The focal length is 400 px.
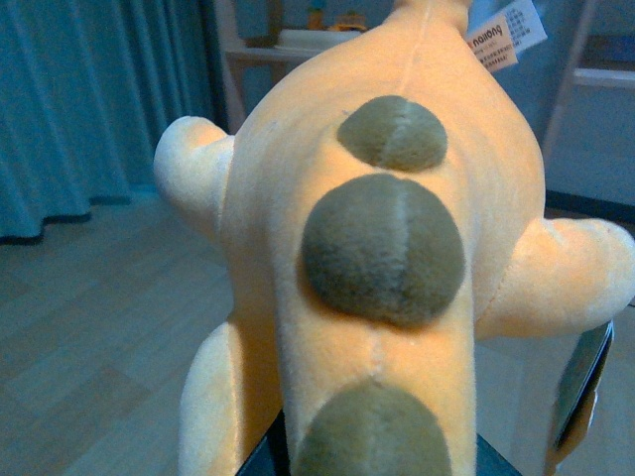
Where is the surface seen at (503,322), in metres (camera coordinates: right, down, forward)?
(0.054, 0.023, 0.114)

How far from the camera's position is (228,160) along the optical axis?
0.399 feet

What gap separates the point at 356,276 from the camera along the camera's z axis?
5.5 cm

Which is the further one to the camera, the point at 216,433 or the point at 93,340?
the point at 93,340

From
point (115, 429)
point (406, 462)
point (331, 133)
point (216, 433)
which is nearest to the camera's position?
point (406, 462)

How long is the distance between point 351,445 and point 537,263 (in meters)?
0.09

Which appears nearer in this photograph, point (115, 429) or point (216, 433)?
point (216, 433)

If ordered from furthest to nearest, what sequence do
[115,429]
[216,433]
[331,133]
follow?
[115,429] > [216,433] > [331,133]

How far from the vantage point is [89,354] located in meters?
0.82

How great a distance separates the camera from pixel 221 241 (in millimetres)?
122

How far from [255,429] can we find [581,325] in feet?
0.31

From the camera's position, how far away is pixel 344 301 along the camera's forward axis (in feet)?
0.19

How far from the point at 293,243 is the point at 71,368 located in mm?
909

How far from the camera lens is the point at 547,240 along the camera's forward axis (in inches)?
4.45

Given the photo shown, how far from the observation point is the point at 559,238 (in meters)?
0.11

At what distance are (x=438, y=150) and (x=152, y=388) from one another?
2.684 feet

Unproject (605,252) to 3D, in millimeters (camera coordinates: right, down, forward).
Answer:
(81, 3, 110)

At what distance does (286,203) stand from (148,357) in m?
0.85

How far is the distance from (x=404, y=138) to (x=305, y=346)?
36mm

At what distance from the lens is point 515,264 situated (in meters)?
0.11

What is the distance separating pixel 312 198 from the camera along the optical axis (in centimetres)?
6.6

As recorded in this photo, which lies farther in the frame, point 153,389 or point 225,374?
point 153,389

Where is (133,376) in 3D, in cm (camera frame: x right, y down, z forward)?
(-36.2, 26.4, 77.2)
